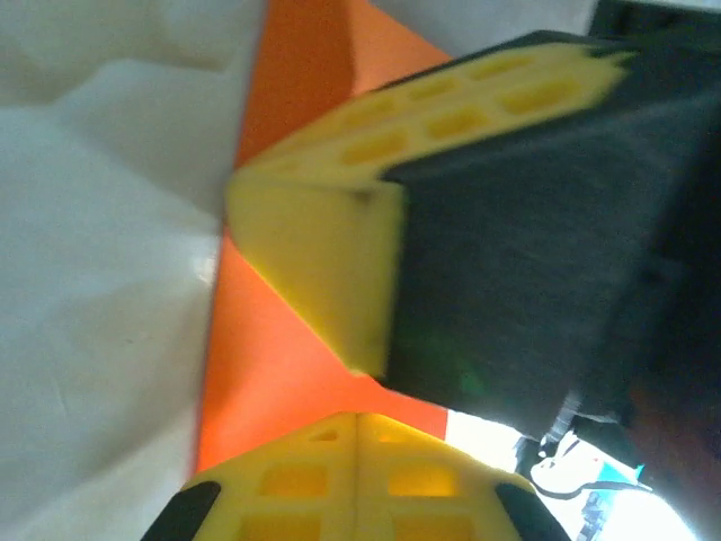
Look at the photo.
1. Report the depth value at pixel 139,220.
The camera is 0.072 metres from pixel 139,220.
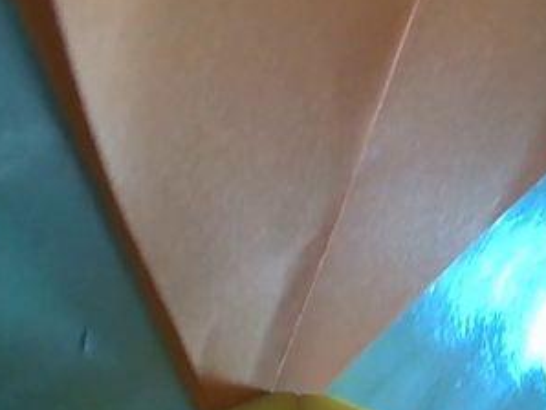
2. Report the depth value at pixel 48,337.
The camera is 0.066 metres from pixel 48,337.
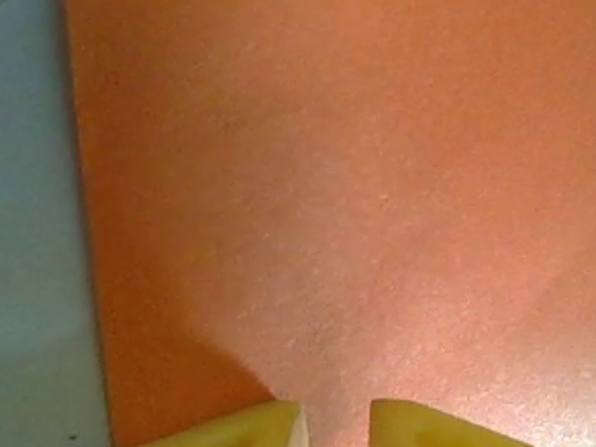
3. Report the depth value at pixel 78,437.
The camera is 0.077 metres from pixel 78,437.
